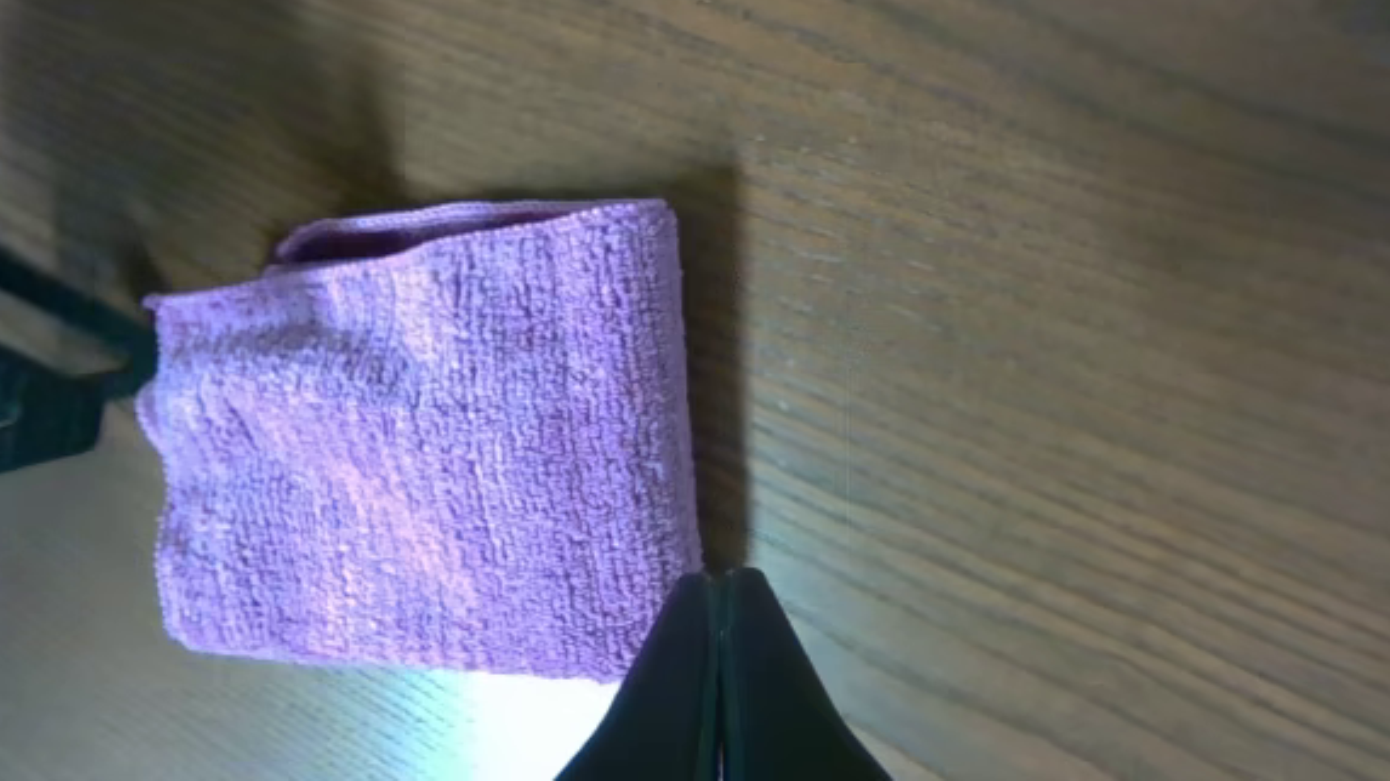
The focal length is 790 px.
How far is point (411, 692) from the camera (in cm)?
24.8
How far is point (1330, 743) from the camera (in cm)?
17.9
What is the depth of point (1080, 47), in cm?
18.5
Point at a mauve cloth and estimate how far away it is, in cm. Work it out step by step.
Location: (416, 396)
Opposite edges: (400, 215), (432, 665)
Size in pixels = sqrt((432 - 400)^2 + (665 - 215)^2) = 451 px
Real size: about 12.5 cm
Depth = focal length * real size / size in pixels = 790 * 12.5 / 451 = 21.9 cm
